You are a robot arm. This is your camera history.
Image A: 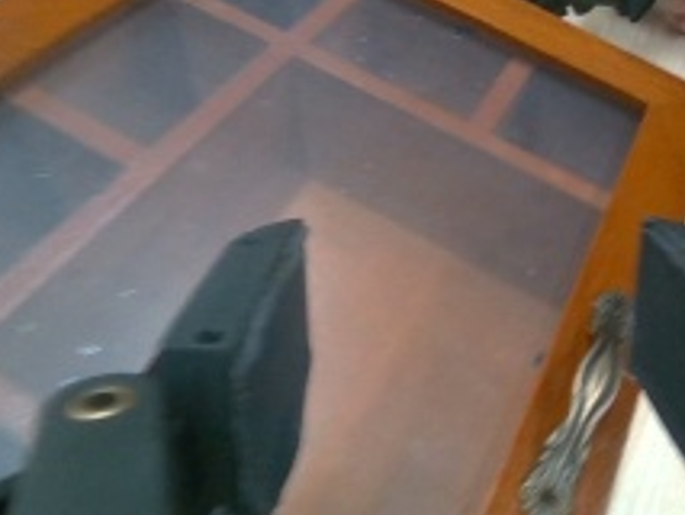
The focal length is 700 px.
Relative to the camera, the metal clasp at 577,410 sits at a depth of 14.7 centimeters.
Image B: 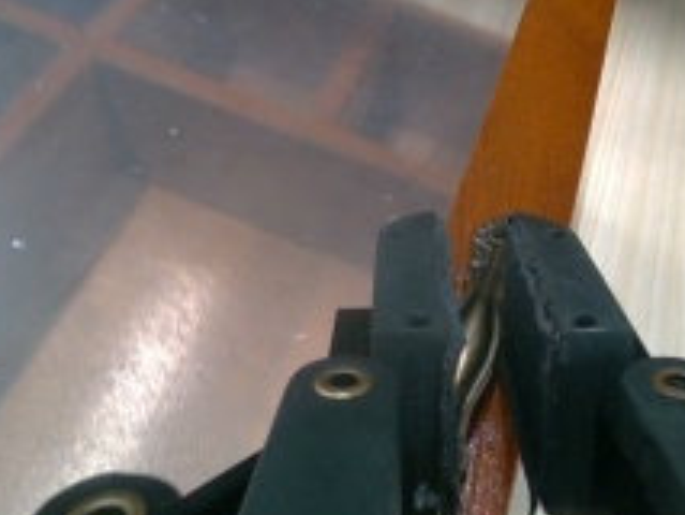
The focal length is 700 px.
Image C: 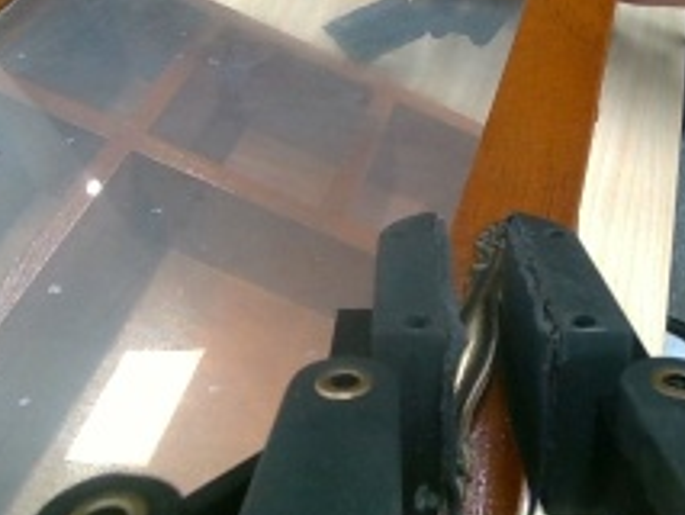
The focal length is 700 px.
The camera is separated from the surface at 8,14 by 24.0 centimeters.
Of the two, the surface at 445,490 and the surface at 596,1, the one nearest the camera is the surface at 445,490.
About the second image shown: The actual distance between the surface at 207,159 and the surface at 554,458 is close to 12.9 centimeters.
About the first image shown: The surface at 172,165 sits 18.8 centimeters from the camera.
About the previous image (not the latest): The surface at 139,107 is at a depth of 19.1 centimeters.
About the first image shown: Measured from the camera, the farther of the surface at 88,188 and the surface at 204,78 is the surface at 204,78.
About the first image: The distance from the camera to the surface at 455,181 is 20.3 centimeters.
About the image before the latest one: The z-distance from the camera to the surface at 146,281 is 16.5 centimeters.
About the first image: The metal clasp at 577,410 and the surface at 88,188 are 12.8 centimeters apart.
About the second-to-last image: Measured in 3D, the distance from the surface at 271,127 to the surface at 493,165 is 6.2 centimeters.
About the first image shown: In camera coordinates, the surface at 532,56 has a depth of 23.9 centimeters.
